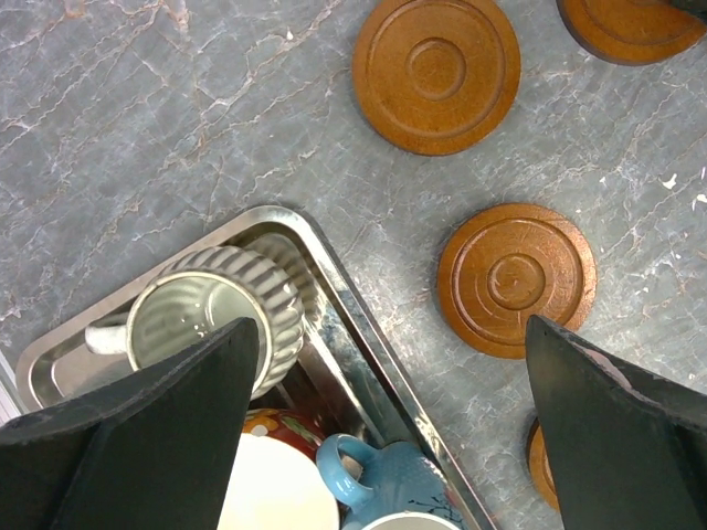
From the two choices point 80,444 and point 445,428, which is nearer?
point 80,444

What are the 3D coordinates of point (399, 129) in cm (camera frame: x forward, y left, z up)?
(31.4, -3.1, 8.9)

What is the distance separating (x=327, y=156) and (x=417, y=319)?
132mm

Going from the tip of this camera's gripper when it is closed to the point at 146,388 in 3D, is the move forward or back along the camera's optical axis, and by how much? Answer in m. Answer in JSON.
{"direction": "back", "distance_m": 0.055}

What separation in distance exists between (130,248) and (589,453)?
343mm

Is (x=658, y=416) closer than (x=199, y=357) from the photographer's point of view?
Yes

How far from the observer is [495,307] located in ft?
1.08

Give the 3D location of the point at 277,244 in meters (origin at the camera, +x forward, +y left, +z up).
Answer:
(0.346, 0.053, 0.015)

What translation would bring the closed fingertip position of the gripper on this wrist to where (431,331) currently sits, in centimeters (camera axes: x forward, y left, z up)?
(19.5, -4.6, -2.9)

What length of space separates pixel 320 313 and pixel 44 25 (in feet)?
0.90

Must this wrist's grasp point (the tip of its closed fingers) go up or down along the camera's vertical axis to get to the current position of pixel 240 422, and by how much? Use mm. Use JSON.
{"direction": "down", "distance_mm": 25}

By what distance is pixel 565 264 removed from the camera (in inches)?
12.45

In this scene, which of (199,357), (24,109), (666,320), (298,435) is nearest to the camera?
(199,357)

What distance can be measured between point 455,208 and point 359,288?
8.9 cm

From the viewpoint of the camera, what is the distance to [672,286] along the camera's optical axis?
0.32 meters

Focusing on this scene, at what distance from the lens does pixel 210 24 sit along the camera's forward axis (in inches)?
13.01

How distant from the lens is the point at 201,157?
0.34 m

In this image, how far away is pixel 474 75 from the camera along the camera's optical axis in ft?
1.00

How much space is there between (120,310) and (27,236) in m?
0.09

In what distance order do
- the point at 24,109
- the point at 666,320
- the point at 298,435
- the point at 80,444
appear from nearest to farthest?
the point at 80,444, the point at 298,435, the point at 666,320, the point at 24,109

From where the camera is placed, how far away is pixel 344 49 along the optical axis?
0.32m

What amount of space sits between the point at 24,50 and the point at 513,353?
0.40m

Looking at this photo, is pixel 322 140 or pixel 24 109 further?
pixel 24 109

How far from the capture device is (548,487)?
340 mm

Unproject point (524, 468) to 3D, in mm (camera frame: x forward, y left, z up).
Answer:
(352, -130, -155)

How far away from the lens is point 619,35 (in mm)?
291

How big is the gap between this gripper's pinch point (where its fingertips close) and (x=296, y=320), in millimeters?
164
